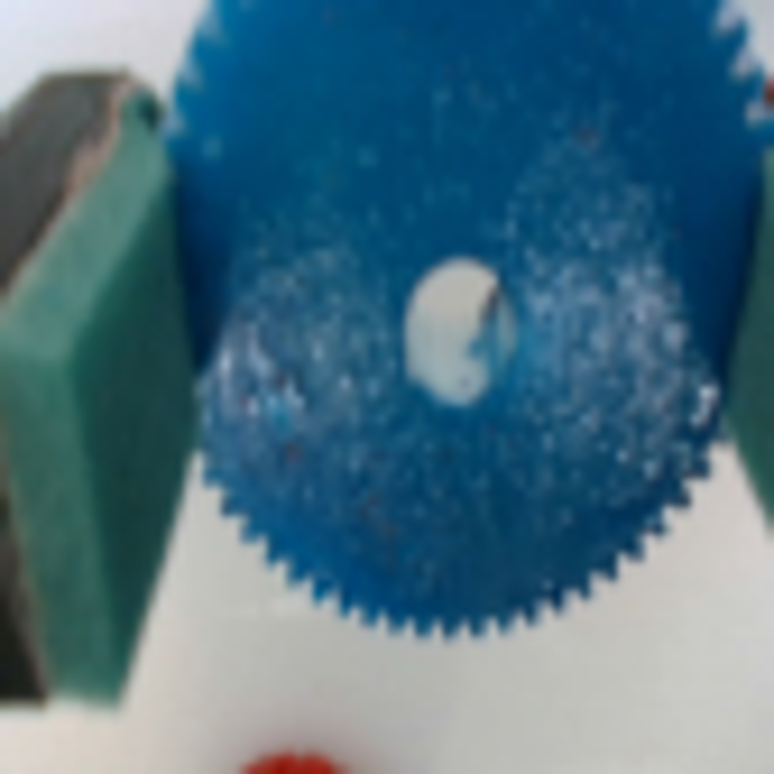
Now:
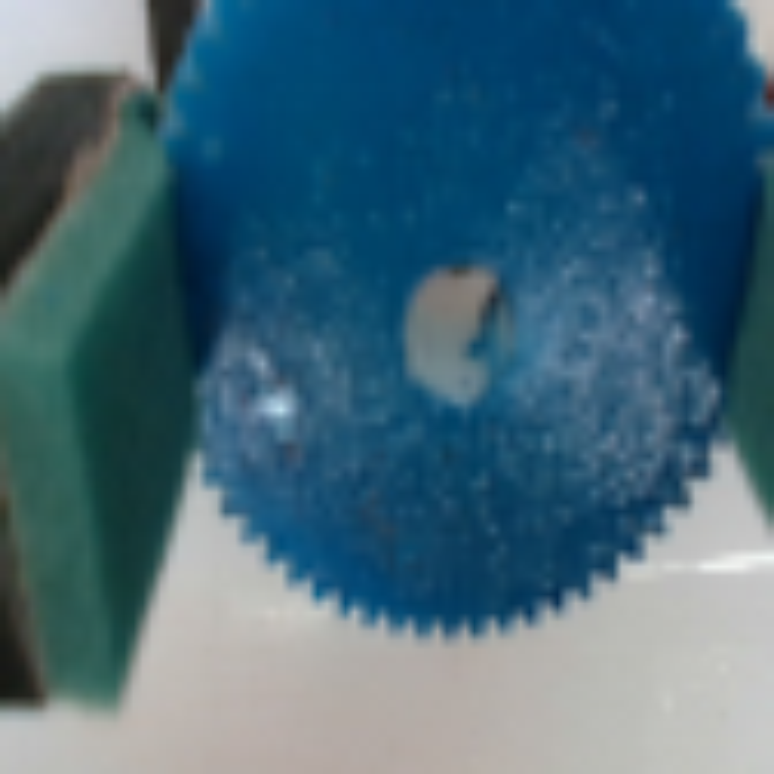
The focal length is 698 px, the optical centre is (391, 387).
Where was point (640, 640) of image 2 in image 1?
[648, 660]
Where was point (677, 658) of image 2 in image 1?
[681, 674]
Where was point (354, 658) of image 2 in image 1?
[384, 691]
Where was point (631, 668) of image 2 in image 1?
[639, 684]
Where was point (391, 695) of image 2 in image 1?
[419, 722]
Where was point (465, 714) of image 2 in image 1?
[488, 734]
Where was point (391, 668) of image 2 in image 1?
[419, 698]
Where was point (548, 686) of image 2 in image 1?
[564, 705]
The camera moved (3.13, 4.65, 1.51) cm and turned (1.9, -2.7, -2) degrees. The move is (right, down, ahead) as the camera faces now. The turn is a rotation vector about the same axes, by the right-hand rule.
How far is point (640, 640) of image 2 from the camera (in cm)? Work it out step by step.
In image 1: (648, 660)
Lens distortion: too large to triangulate
Depth ≈ 40.5 cm
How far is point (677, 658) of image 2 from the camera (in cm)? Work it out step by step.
In image 1: (681, 674)
Lens distortion: too large to triangulate
Depth ≈ 41.1 cm
